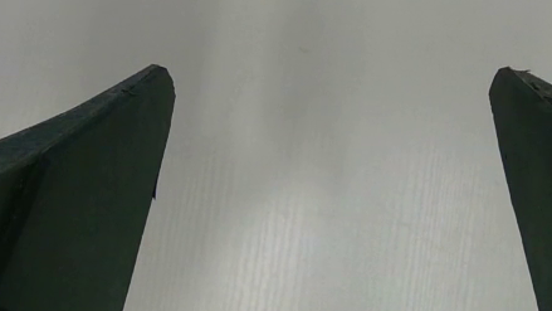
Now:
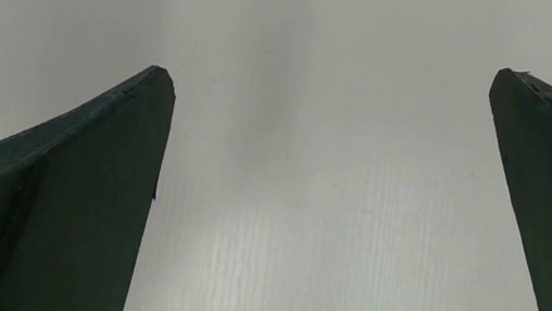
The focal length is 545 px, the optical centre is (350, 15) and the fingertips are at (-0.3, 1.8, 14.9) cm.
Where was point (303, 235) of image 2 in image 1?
[335, 246]
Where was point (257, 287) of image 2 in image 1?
[284, 299]
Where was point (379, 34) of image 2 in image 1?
[421, 30]
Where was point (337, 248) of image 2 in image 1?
[370, 261]
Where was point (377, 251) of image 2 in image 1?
[413, 266]
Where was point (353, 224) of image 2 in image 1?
[388, 236]
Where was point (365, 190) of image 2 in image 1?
[401, 202]
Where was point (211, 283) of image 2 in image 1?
[237, 294]
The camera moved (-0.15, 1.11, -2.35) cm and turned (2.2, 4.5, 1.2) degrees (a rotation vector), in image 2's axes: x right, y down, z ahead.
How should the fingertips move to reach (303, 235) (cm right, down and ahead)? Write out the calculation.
Match in image 1: (335, 246)
Lens distortion: small
With the camera's turn undone = (335, 246) rotated by (-2.2, -4.5, -1.2) degrees = (297, 273)
Parallax in y = 273 - 235 = 38 px
Pixels from centre = 273 - 15 = 258 px
Depth = (focal length * move down - pixels from centre * move ahead) / parallax = (545 * 1.11 - 258 * (-2.35)) / 38 = (604.95 - (-606.3)) / 38 = 1211.25 / 38 = 31.9 cm
Right of the camera = (x - centre x) * depth / focal length = (303 - 350) * 31.9 / 545 = -2.8 cm
Down from the camera = (y - centre y) * depth / focal length = (235 - 15) * 31.9 / 545 = 12.9 cm
Offset = (right, down, depth) - fingertips = (-2.8, 12.9, 31.9) - (-0.3, 1.8, 14.9) = (-2.5, 11.1, 17.0) cm
Is that point where the fingertips would close? no
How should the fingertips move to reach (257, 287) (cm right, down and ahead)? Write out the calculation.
Match in image 1: (284, 299)
Lens distortion: small
With the camera's turn undone = (284, 299) rotated by (-2.2, -4.5, -1.2) degrees = (245, 332)
Parallax in y = 332 - 287 = 45 px
Pixels from centre = 332 - 15 = 317 px
Depth = (focal length * move down - pixels from centre * move ahead) / parallax = (545 * 1.11 - 317 * (-2.35)) / 45 = (604.95 - (-744.95)) / 45 = 1349.9 / 45 = 30.0 cm
Right of the camera ≈ -5.2 cm
Down from the camera ≈ 15.1 cm
Offset = (right, down, depth) - fingertips = (-5.2, 15.1, 30.0) - (-0.3, 1.8, 14.9) = (-4.9, 13.3, 15.1) cm
Is that point where the fingertips would close? no
